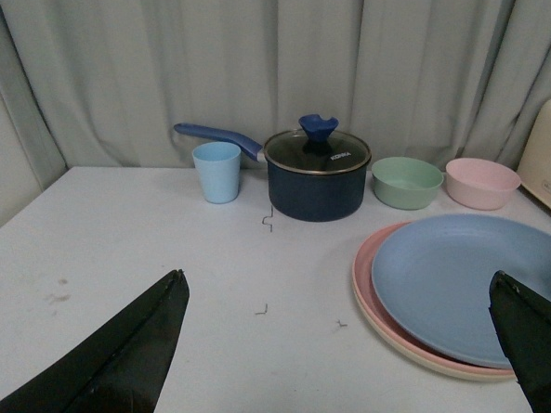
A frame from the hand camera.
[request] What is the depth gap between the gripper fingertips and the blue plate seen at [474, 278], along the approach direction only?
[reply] ~26.2 cm
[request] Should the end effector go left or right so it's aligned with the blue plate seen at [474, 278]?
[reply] right
